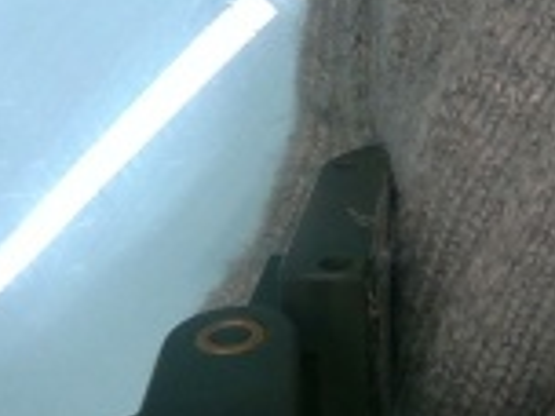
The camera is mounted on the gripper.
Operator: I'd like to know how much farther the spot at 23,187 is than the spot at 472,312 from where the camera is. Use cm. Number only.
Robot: 7.3
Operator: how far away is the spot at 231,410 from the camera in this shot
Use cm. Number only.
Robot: 6.5
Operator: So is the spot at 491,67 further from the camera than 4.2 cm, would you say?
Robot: Yes
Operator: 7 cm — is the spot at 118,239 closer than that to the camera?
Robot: No
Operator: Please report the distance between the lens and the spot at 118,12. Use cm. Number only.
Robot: 15.5
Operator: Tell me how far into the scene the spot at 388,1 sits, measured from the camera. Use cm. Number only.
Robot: 9.9
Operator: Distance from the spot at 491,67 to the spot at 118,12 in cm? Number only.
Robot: 8.7
